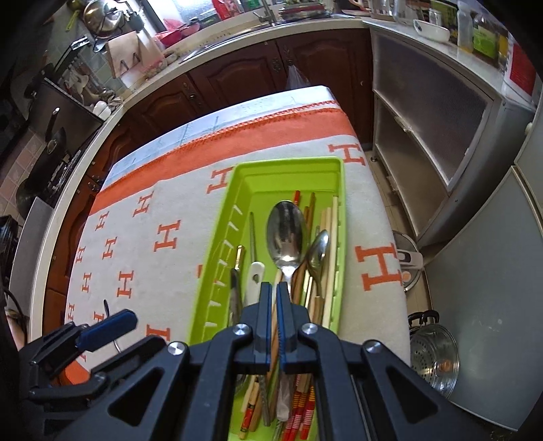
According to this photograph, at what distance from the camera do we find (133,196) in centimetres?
35.3

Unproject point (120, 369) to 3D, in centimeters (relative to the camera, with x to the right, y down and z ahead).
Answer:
(-8.1, 7.3, 7.0)

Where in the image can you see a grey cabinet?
(441, 142)

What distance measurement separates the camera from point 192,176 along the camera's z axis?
0.31 meters

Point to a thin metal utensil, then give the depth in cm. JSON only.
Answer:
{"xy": [106, 307], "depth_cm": 25.2}

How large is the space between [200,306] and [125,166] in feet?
1.72

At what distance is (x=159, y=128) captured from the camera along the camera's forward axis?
0.80 metres

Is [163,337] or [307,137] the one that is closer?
[163,337]

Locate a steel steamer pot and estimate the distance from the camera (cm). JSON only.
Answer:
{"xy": [431, 353], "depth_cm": 41.7}

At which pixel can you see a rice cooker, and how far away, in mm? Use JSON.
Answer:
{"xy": [407, 257], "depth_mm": 602}

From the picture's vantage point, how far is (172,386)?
0.05 metres

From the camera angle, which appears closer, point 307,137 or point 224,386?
point 224,386

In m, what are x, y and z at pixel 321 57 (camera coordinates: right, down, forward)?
(0.191, -0.689, 0.578)

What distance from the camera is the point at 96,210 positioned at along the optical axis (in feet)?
1.33

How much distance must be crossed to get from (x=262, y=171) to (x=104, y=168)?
74.7 cm

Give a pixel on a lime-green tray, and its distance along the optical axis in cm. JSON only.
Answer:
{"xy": [288, 161], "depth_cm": 20.4}

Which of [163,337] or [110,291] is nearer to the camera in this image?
[163,337]

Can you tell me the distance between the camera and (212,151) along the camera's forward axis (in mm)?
327

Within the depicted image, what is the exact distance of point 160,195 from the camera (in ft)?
1.05

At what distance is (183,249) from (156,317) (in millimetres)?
97

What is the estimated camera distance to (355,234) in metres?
0.20

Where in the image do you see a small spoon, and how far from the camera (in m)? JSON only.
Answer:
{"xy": [319, 251], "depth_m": 0.181}

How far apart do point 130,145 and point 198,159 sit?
0.69m
